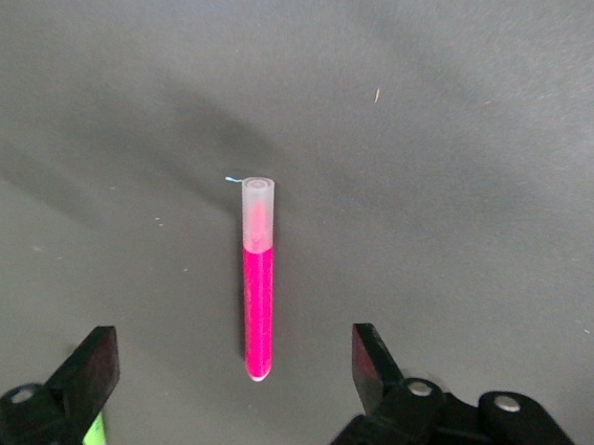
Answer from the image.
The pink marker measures 14 millimeters across.
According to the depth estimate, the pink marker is 194 millimeters from the camera.
